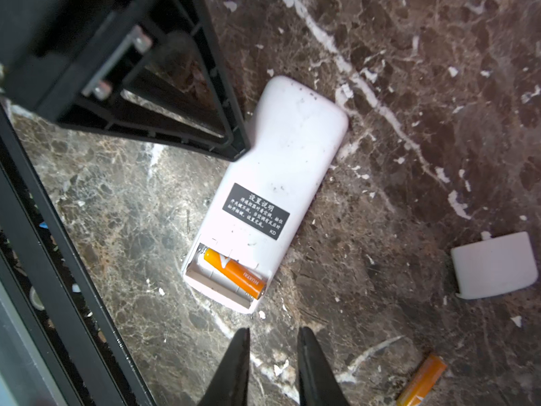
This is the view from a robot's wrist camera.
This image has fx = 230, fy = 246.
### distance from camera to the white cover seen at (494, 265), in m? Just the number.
0.145

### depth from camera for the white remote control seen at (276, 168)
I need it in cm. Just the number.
13.5

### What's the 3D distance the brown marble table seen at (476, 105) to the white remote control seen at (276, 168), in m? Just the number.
0.134

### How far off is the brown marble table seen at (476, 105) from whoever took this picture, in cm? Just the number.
14.6

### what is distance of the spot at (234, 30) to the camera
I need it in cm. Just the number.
14.9

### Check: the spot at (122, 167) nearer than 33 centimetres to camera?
Yes

